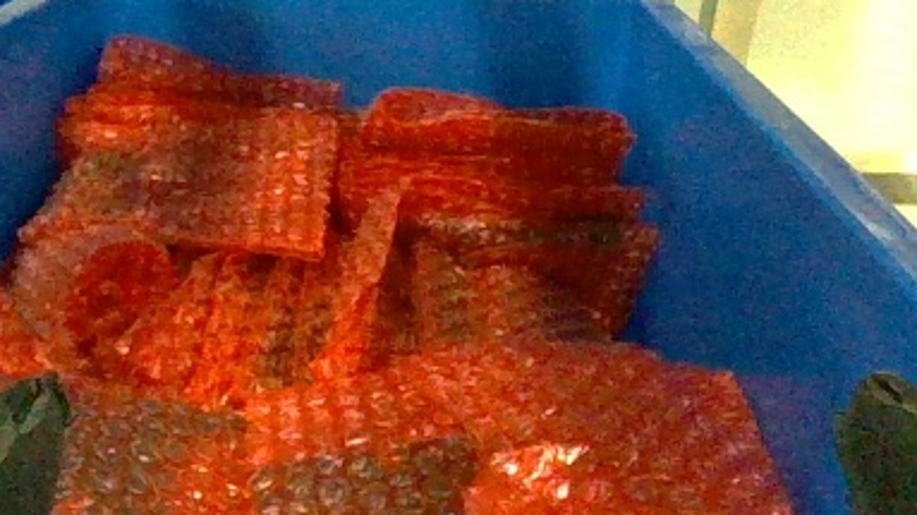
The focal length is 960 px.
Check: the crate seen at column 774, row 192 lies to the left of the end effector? no
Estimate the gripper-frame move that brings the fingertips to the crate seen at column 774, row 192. right 0.123 meters, then down 0.086 meters, then forward 0.192 meters
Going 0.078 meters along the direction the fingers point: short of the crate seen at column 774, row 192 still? yes
